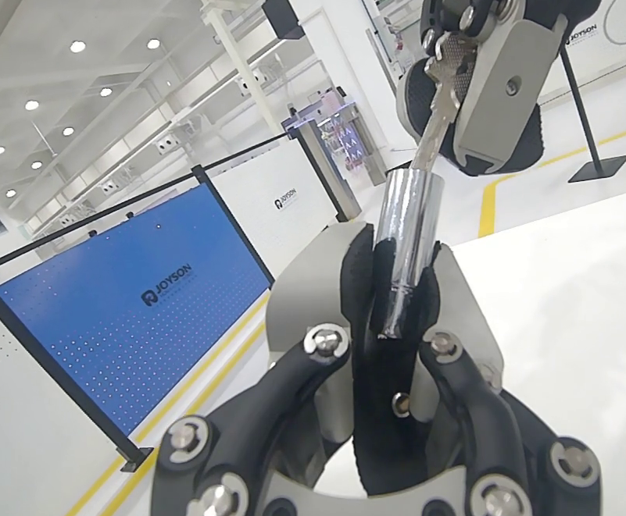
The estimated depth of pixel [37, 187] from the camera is 266.5 in.
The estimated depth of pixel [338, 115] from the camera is 193.7 in.
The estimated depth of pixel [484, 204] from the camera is 101.4 in.
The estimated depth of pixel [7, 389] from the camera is 68.9 in.
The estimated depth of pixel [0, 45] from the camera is 193.1 in.
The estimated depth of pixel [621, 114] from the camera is 104.5 in.
